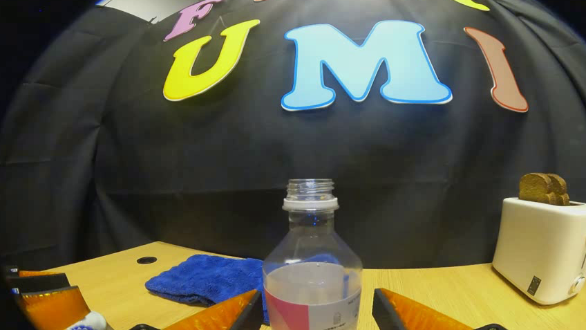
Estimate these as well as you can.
depth from camera for the spot at x=311, y=144
43.8 cm
Give me the depth of the spot at x=488, y=201.
30.0 cm
The spot at x=423, y=153 or the spot at x=300, y=78, which one's closer?
the spot at x=423, y=153
Give me the depth of the spot at x=477, y=106.
32.2 cm
